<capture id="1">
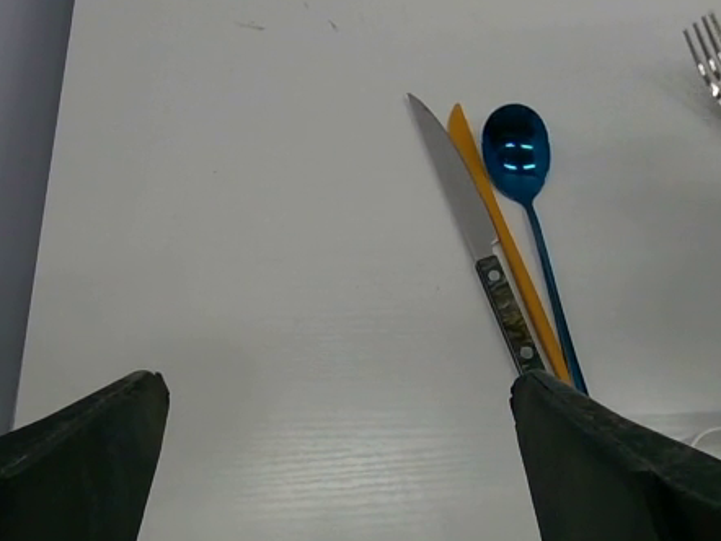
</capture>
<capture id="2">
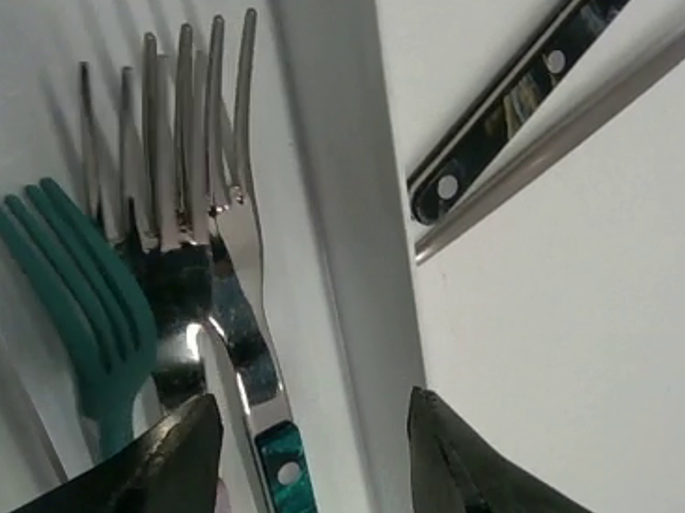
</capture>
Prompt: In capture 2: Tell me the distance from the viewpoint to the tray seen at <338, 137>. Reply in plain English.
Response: The photo places the tray seen at <338, 137> at a depth of 7 inches.

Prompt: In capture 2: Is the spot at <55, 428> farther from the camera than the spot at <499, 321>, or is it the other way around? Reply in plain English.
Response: Out of the spot at <55, 428> and the spot at <499, 321>, the one further from the camera is the spot at <499, 321>.

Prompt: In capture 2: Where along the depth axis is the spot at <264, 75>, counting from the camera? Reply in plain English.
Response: The camera is separated from the spot at <264, 75> by 6 inches.

